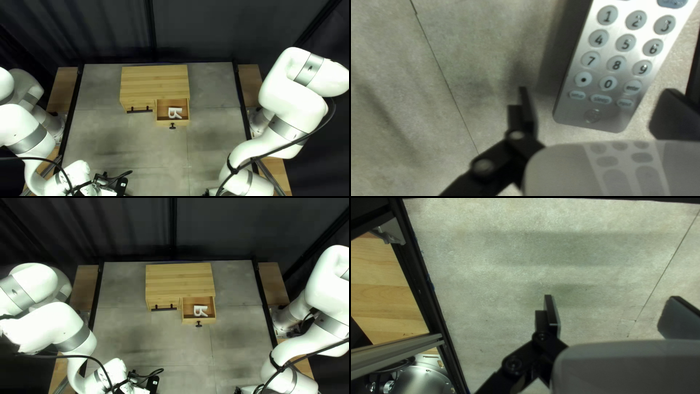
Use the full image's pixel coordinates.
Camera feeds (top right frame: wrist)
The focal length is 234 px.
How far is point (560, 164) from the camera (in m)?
0.076
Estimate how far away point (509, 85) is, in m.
0.171
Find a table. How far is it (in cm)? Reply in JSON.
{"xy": [472, 51], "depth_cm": 15.9}
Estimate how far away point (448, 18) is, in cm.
14.7
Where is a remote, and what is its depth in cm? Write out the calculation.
Location: (604, 71)
Endpoints: (582, 31), (663, 60)
Apparent span = √((663 - 582)² + (60 - 31)²) = 86 px
True span ≈ 4.6 cm
Distance = focal length · true span / apparent span = 234 · 4.6 / 86 = 12.5 cm
